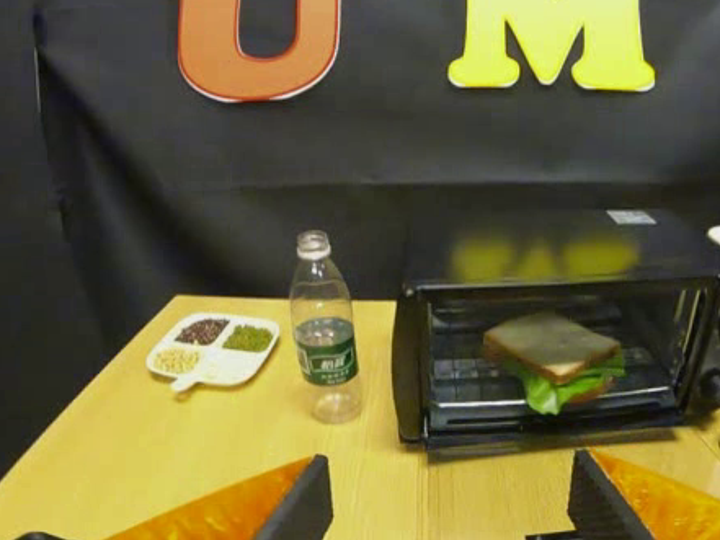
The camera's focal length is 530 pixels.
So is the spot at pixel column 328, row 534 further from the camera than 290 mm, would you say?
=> yes
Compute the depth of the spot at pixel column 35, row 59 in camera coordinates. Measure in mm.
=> ~691 mm
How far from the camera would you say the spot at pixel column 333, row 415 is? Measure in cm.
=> ~50.3 cm
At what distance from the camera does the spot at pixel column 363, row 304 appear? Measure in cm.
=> ~75.3 cm
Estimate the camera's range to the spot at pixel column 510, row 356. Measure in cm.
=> ~47.6 cm
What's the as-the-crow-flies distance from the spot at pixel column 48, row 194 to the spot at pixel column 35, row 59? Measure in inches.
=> ~10.4 in
